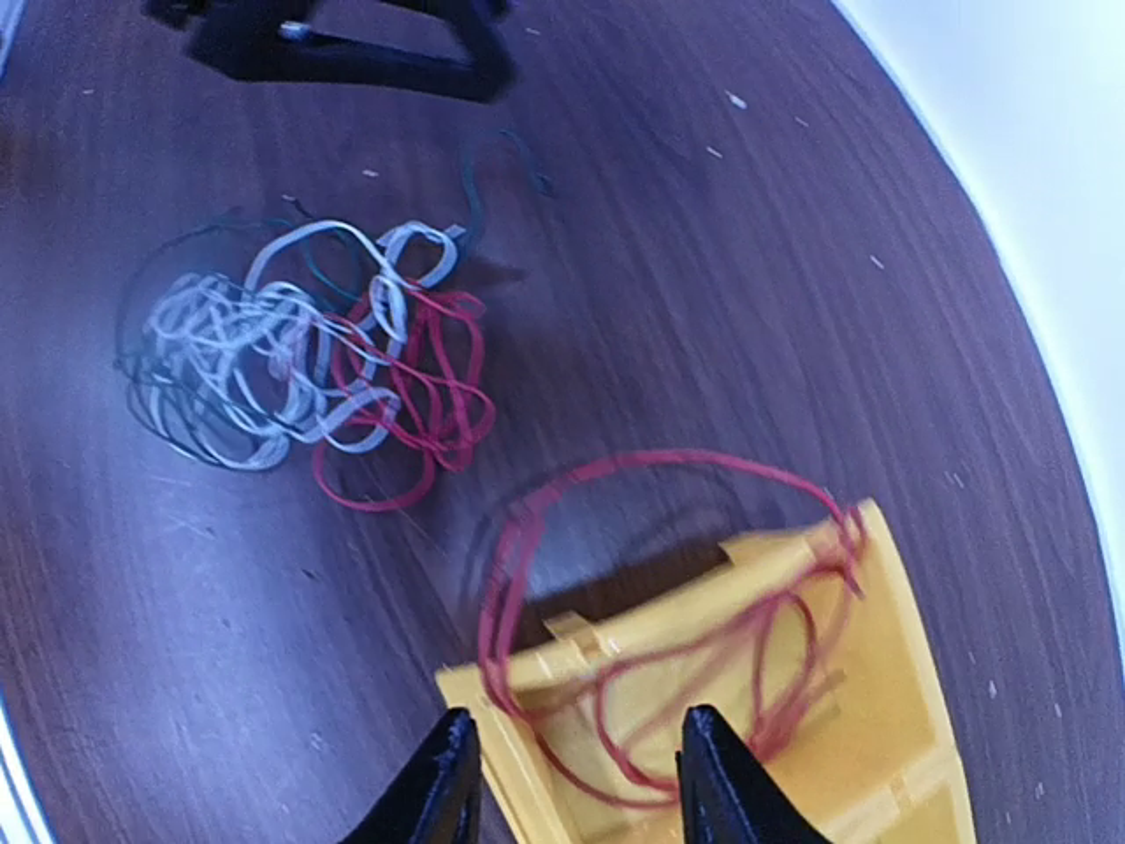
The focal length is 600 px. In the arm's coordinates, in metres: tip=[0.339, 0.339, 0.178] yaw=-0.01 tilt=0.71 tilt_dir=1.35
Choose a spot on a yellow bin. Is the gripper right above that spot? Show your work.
Yellow bin: at (869, 769)
Spot straight below the gripper: (528, 666)
Error right in the image ≈ 0.134 m
Error up in the image ≈ -0.057 m
Image right, in the arm's axes = (cos(yaw), sin(yaw)) = (cos(-0.01), sin(-0.01)) = (1.000, -0.010)
Image up, in the arm's axes = (-sin(yaw), cos(yaw)) = (0.010, 1.000)
Move = error right * image right + error up * image up = 0.134 * (1.000, -0.010) + (-0.057) * (0.010, 1.000) = (0.133, -0.058) m
New position = tip + move = (0.339, 0.339) + (0.133, -0.058) = (0.472, 0.281) m
Length of the move = sqrt(0.133^2 + (-0.058)^2) = 0.145 m
Lined up (within 0.02 m)? 0.145 >= 0.02, so no
